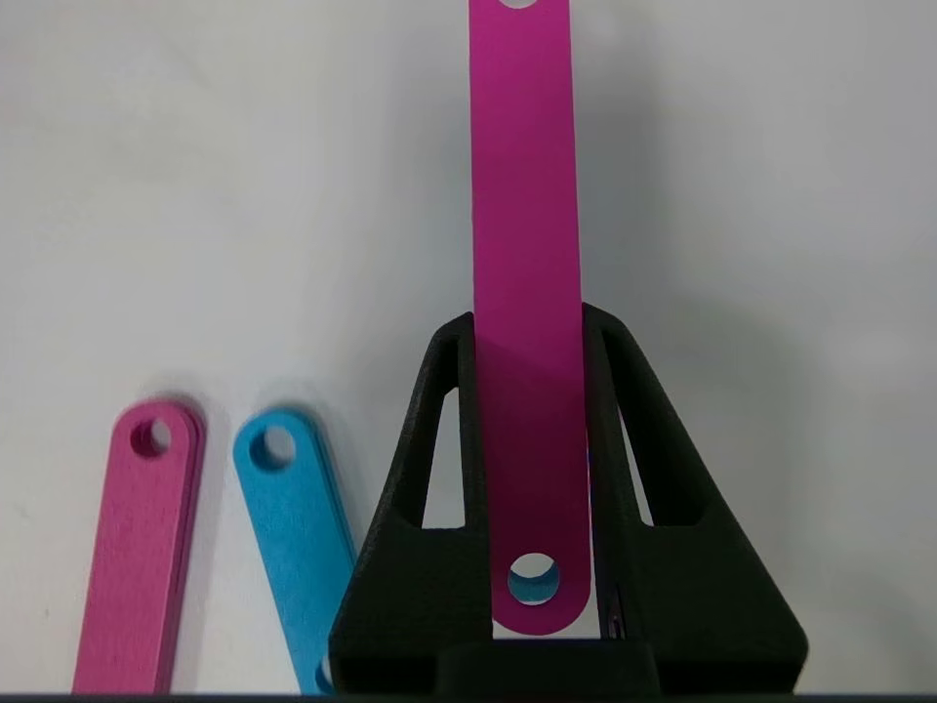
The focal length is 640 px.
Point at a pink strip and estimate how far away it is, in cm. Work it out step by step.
Pixel: (527, 245)
Endpoints: (473, 319), (582, 315)
Apparent span = √((582 - 473)² + (319 - 315)²) = 109 px
Physical span ≈ 2.0 cm
Distance from the camera = focal length · physical span / apparent span = 640 · 2.0 / 109 = 11.7 cm
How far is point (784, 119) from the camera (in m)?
0.152
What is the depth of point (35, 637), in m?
0.143
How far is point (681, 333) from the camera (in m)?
0.148
